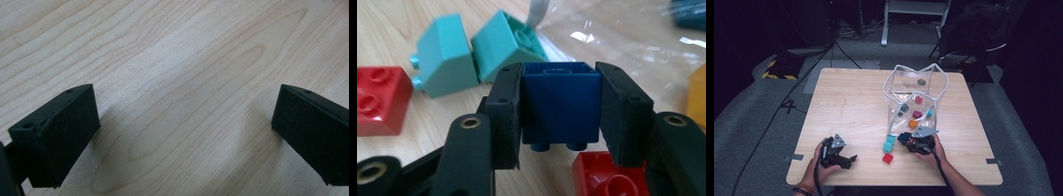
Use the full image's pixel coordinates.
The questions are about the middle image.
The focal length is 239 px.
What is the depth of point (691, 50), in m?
0.170
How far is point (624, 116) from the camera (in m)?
0.069
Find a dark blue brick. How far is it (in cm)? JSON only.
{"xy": [560, 109], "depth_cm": 8.8}
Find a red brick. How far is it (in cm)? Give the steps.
Position in the image: (361, 100)
Endpoints: (362, 67), (362, 136)
Apparent size = 136 − 67 = 69 px
Physical size ≈ 3.5 cm
Depth = focal length × physical size ÷ apparent size = 239 × 3.5 ÷ 69 = 12.1 cm
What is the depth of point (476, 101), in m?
0.138
